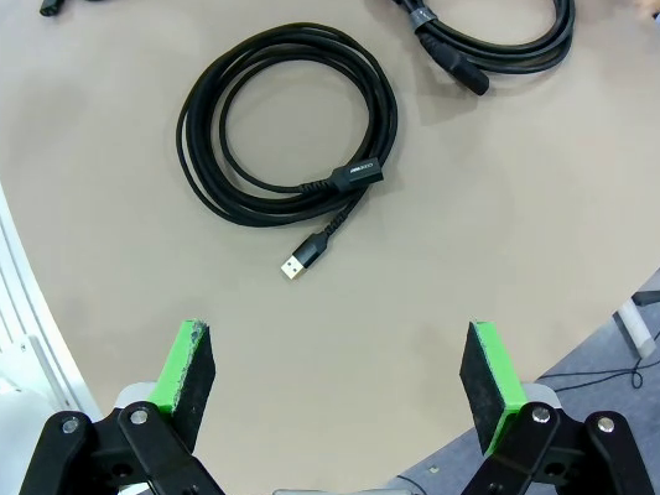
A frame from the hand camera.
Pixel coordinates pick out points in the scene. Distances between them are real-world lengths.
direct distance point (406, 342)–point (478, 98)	7.3 inches
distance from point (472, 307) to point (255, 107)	8.4 inches
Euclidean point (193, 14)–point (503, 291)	13.2 inches
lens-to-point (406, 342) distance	11.7 inches
